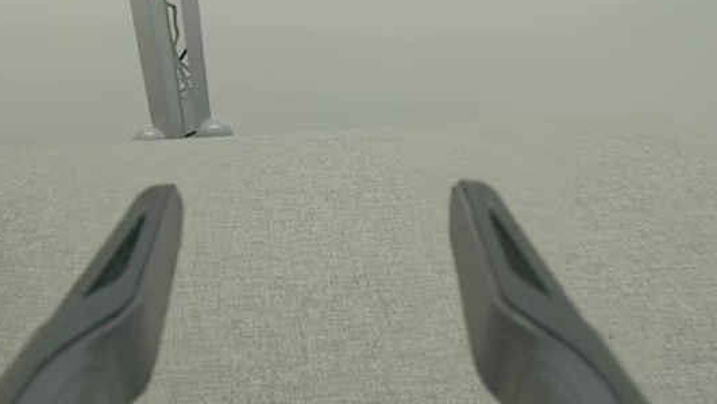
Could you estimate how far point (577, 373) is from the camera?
Estimated at 75 mm.

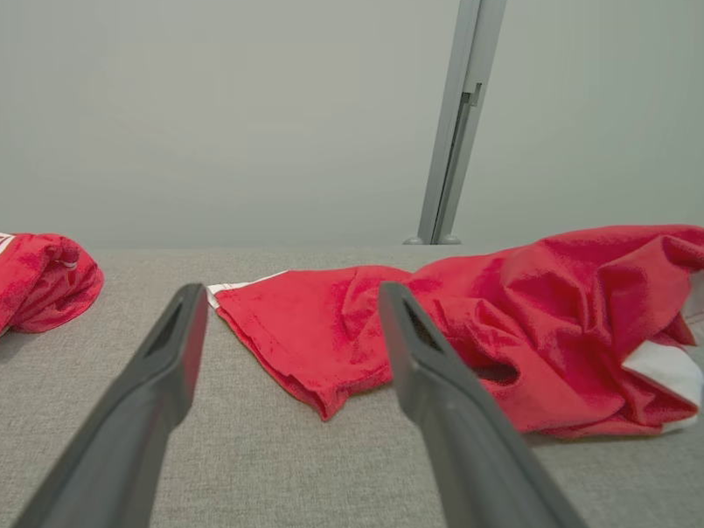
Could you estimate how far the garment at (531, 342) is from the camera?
Estimated at 252 mm.

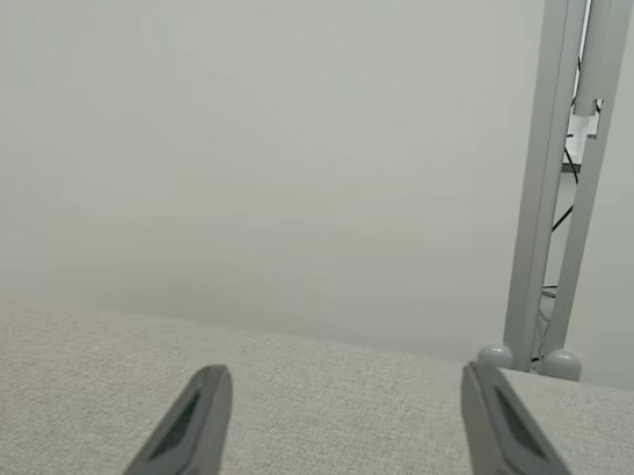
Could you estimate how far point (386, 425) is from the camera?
Estimated at 281 mm.

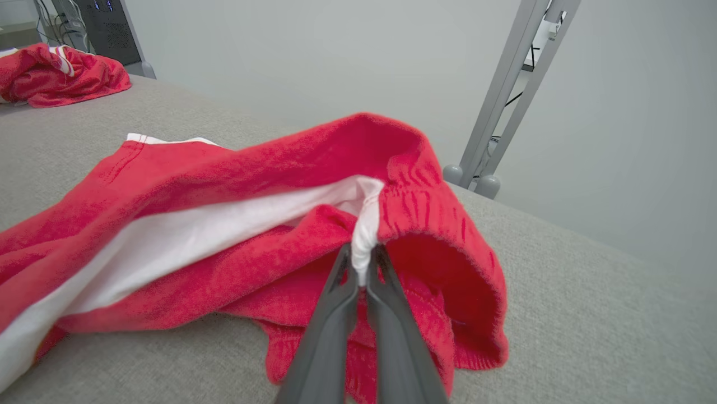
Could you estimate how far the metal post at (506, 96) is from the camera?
Estimated at 434 mm.

